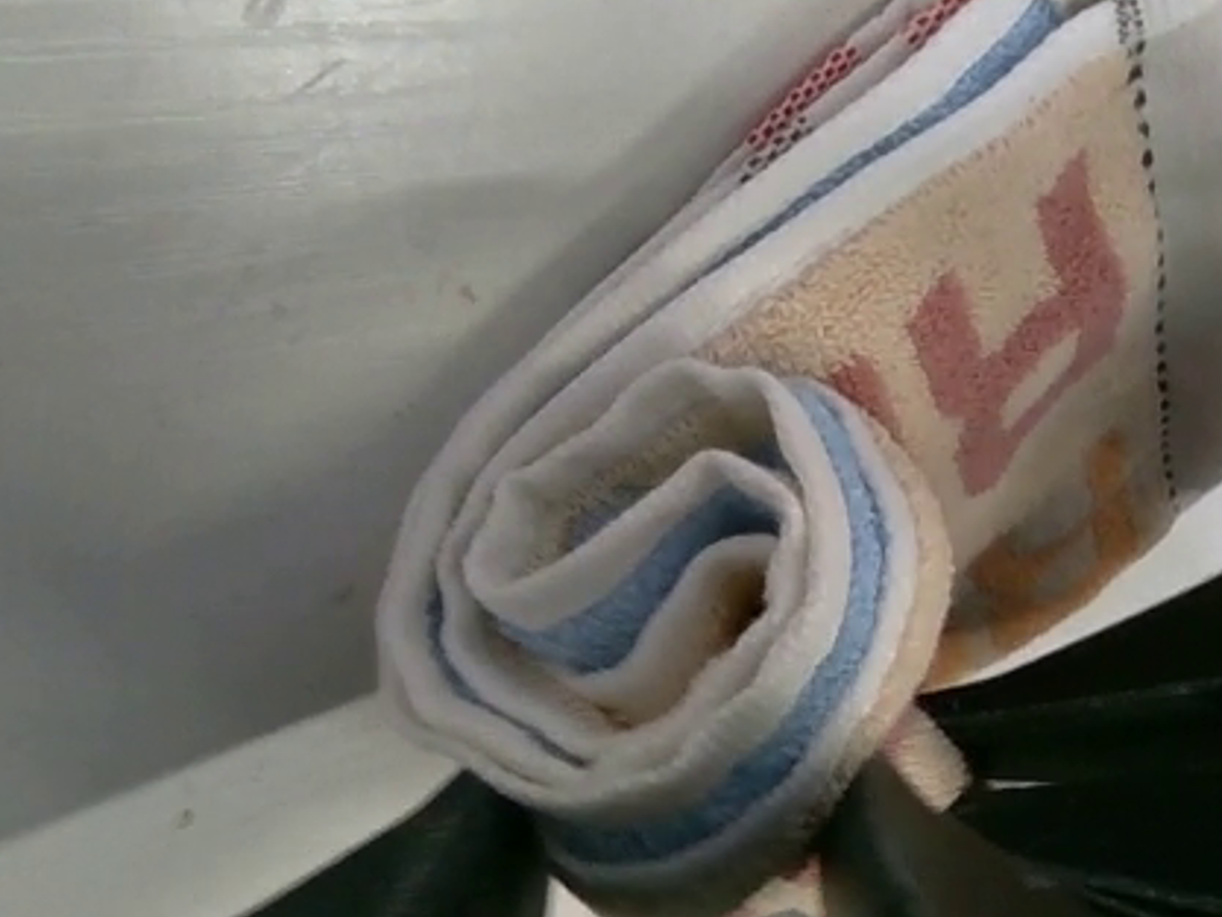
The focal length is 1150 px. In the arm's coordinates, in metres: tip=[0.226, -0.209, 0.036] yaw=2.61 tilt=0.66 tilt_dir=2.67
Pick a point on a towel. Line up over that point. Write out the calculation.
Towel: at (912, 379)
Going straight down, the gripper lands at: (572, 590)
Error right in the image ~ 0.038 m
Error up in the image ~ 0.036 m
Image right, in the arm's axes = (cos(yaw), sin(yaw)) = (cos(2.61), sin(2.61)) = (-0.862, 0.507)
Image up, in the arm's axes = (-sin(yaw), cos(yaw)) = (-0.507, -0.862)
Move = error right * image right + error up * image up = 0.038 * (-0.862, 0.507) + 0.036 * (-0.507, -0.862) = (-0.051, -0.012) m
Goal = tip + move = (0.226, -0.209) + (-0.051, -0.012) = (0.175, -0.221) m
Length of the move = sqrt((-0.051)**2 + (-0.012)**2) = 0.052 m
Already lined up (within 0.02 m)? 0.052 >= 0.02, so no
